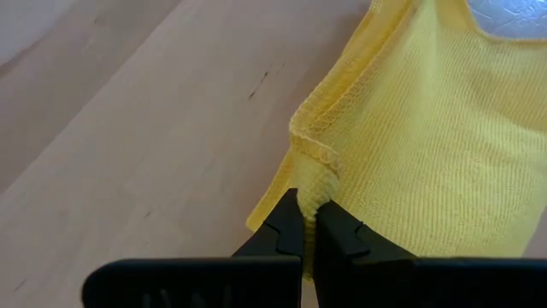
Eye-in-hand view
Would you say the point at (525,52) lies more than 380 mm from where the camera is?
=> no
Less than 300 mm between the lens and the point at (16,123)?
=> yes
From the camera, how far is the point at (22,190) in millimeters?
=> 144
